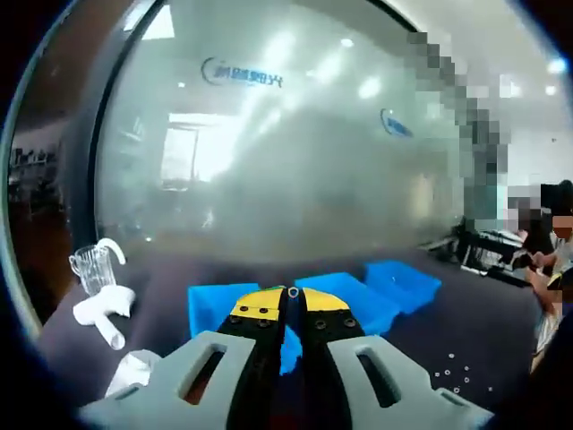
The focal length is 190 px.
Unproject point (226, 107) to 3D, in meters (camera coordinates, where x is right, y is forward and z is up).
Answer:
(-0.180, 0.445, 0.277)

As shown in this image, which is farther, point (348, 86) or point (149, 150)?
point (348, 86)

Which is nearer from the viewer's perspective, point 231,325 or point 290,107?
point 231,325

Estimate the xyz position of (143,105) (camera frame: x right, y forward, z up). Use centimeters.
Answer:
(-42.5, 35.7, 29.8)

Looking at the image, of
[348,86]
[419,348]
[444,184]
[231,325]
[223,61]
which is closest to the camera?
[231,325]

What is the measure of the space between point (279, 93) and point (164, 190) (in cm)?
42.2

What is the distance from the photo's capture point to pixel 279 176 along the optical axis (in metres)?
0.52

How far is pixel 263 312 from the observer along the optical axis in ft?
0.26

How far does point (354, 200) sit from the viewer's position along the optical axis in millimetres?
626

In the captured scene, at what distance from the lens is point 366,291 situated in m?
0.32

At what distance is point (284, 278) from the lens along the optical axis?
461 millimetres

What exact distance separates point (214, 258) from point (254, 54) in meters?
0.62

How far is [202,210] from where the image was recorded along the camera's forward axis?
1.527 ft

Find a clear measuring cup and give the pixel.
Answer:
[92,267]

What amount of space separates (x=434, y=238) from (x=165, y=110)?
1.42 meters

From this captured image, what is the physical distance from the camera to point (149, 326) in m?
0.19

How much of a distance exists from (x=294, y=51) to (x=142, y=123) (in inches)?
20.22

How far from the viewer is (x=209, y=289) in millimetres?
264

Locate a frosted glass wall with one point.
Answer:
(295, 162)
